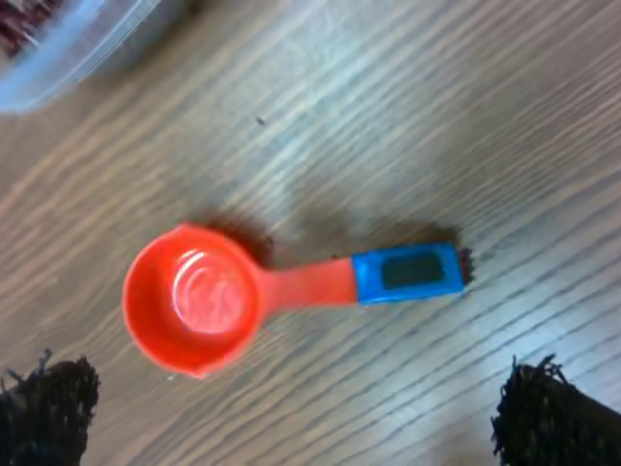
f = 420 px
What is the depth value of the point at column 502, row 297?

197 millimeters

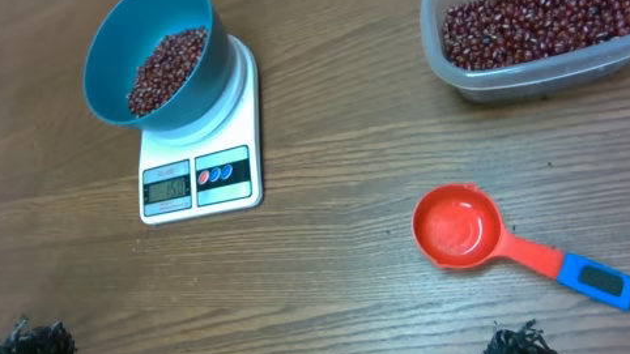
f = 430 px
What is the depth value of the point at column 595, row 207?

326 millimeters

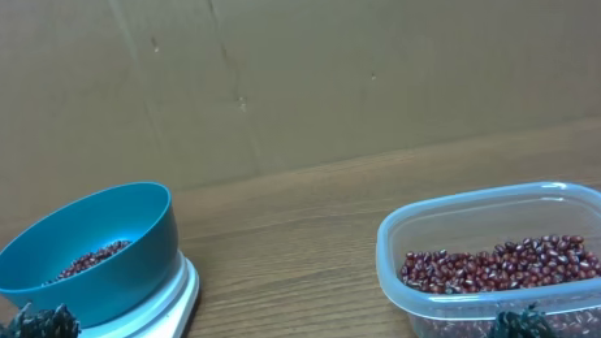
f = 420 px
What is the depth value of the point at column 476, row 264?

335 millimeters

